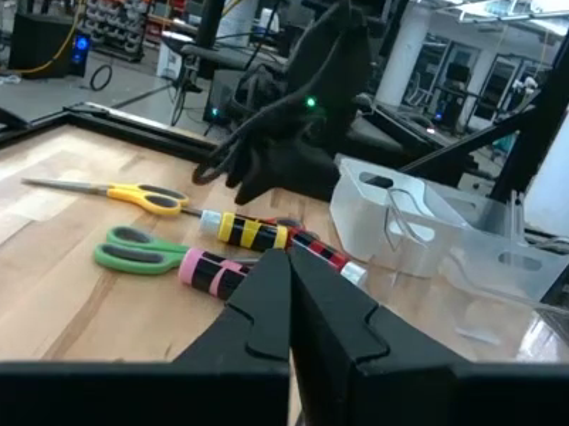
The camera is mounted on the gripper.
- lateral correction for the green scissors: 11.5 cm left
- the green scissors ahead of fingertips along the tool axis: 28.3 cm
